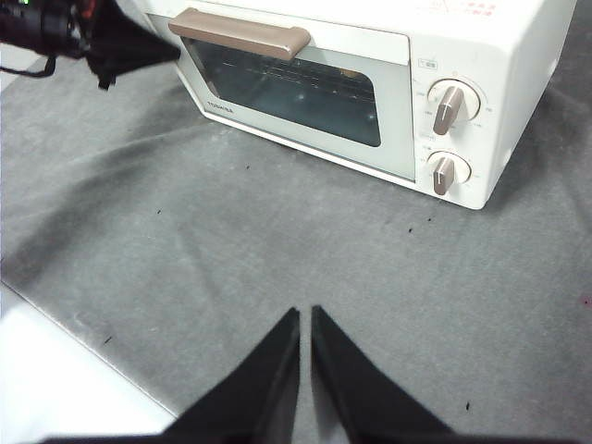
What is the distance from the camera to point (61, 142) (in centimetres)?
62.4

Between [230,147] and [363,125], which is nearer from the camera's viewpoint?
[363,125]

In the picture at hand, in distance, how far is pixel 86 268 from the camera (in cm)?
48.8

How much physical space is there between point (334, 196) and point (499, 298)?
19.1cm

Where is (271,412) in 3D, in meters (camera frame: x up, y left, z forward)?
(-0.034, 0.006, 0.074)

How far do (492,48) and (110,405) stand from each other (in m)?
0.428

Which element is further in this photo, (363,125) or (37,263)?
(37,263)

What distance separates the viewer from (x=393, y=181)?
42.4 cm

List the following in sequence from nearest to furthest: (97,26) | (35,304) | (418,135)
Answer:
1. (418,135)
2. (97,26)
3. (35,304)

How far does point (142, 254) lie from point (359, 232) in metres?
0.249

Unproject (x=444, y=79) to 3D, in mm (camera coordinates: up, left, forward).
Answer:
(95, -94, 280)

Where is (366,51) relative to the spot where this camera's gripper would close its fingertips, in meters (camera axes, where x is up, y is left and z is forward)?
(0.152, -0.045, 0.179)

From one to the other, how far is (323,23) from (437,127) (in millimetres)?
112

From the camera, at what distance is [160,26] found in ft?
1.442

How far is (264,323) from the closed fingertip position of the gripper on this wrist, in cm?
29.0

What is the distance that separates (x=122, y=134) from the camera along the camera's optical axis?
0.602 m

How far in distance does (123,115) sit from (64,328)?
0.324m

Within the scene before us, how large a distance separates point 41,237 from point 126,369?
235 millimetres

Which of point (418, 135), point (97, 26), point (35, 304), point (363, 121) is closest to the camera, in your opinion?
point (418, 135)

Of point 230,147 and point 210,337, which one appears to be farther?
point 230,147

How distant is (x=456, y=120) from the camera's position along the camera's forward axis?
30.0 centimetres

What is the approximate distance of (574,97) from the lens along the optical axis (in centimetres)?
45.1

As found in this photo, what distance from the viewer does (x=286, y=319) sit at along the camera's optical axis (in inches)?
4.33

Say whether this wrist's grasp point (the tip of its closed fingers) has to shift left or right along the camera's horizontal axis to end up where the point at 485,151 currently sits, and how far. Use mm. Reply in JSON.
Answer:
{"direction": "right", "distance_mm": 135}

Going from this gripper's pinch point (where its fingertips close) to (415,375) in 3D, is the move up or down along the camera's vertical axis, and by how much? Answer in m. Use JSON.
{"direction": "down", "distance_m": 0.098}

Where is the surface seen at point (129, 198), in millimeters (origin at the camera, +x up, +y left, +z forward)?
(28, 220, 532)

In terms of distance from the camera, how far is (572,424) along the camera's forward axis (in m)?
0.304
